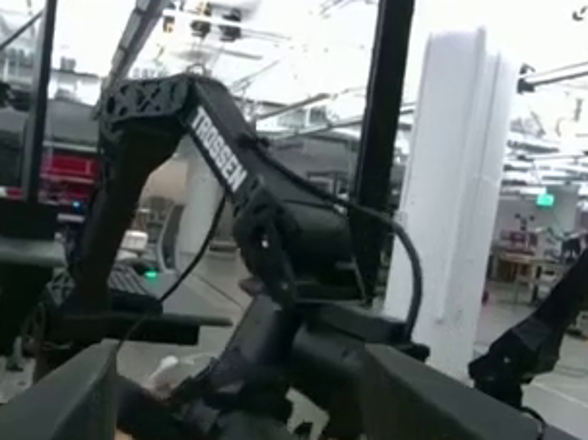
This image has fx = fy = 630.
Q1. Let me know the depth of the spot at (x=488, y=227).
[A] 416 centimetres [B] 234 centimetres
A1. A

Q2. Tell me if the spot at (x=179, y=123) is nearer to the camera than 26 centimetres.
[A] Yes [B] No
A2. B

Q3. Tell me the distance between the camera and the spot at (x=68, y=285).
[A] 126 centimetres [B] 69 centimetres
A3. B

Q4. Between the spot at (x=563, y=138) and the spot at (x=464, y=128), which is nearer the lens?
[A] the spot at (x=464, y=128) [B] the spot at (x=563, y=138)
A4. A

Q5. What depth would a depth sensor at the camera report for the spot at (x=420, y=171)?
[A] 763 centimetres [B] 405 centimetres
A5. B

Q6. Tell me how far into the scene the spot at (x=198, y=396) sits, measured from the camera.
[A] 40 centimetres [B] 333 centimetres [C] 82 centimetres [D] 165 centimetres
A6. A

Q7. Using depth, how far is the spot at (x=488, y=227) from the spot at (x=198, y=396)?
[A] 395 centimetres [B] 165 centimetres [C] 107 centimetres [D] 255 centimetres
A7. A

